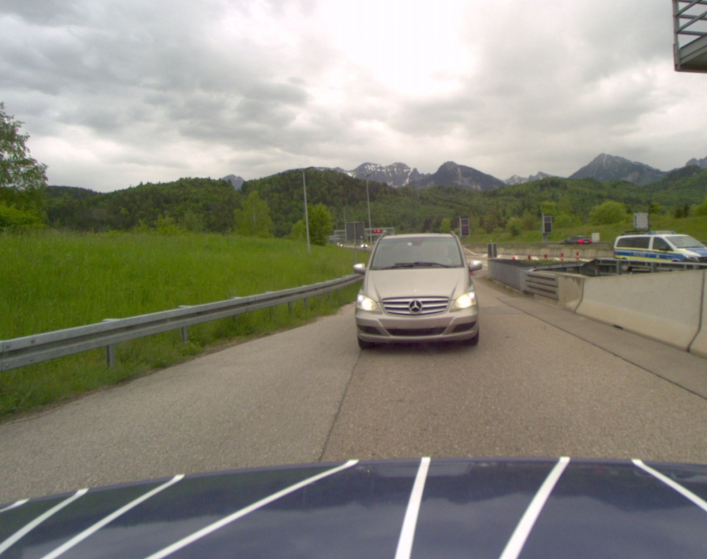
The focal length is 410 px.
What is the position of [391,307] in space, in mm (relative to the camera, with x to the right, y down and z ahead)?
(604, 387, 5828)

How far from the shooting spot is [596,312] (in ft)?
25.1

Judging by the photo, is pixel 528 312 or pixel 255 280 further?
pixel 255 280

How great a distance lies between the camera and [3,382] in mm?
4790

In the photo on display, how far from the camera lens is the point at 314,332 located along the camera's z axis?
9042mm

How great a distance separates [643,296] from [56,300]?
1073cm

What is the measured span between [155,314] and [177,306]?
950 millimetres

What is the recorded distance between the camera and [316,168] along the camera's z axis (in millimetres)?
27449

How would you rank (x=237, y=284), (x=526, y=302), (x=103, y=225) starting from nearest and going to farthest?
(x=526, y=302) → (x=237, y=284) → (x=103, y=225)

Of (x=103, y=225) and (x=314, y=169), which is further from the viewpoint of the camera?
(x=103, y=225)

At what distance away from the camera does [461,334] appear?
5.67 m

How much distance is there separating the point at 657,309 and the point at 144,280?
36.5ft

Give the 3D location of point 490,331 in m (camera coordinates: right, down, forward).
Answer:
(2.78, 1.03, 7.86)

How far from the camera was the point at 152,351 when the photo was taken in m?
7.39

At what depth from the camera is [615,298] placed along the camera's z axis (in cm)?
706

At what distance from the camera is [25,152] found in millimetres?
37212

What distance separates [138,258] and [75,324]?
23.1ft

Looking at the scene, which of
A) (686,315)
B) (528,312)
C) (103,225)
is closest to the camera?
(686,315)

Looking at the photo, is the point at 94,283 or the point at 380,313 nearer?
the point at 380,313

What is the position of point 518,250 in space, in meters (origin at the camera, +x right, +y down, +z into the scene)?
(19.21, -3.24, 44.36)

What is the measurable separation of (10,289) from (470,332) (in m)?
8.23

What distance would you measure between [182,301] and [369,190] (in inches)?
1662

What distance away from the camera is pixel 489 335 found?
24.6 ft
